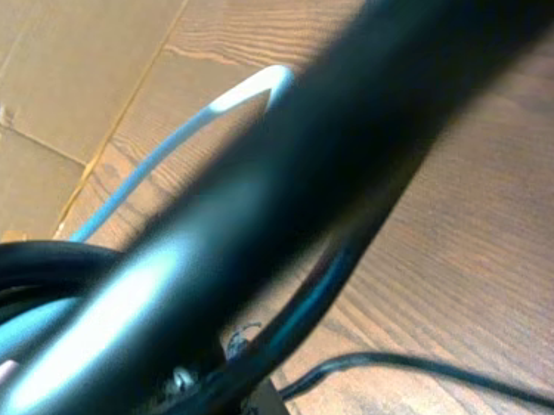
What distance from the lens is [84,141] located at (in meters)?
0.851

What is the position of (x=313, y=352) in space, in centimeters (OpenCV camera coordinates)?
(2.6, 10.7, 36.4)

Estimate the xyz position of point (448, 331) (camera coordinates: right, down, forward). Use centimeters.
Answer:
(10.0, 7.4, 30.6)

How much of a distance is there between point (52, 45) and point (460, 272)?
2.415ft

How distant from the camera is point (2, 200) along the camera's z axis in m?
0.805

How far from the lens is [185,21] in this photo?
834 mm

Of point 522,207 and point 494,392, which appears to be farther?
point 522,207

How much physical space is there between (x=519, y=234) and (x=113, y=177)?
0.633 m

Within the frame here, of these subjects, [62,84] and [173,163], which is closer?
[173,163]

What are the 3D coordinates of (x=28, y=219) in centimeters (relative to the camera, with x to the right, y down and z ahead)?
(-46.9, 2.2, 84.5)

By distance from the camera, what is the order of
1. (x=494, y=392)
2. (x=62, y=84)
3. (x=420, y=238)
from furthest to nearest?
(x=62, y=84)
(x=420, y=238)
(x=494, y=392)

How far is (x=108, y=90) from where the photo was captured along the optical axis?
84.4 cm

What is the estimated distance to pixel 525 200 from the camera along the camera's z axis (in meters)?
0.309

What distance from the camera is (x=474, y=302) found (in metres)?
0.303

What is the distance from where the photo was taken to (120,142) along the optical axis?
82.4cm

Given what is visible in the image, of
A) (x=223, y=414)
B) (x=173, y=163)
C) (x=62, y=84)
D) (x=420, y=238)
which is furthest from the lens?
(x=62, y=84)

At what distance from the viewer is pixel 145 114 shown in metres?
0.788

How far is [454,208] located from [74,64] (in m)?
0.701

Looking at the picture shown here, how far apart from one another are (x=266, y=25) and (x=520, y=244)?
43.5 cm

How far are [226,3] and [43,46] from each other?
12.51 inches

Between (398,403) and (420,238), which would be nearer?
(398,403)

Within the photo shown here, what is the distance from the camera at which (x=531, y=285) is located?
288 mm

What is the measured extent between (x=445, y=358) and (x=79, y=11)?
2.512ft
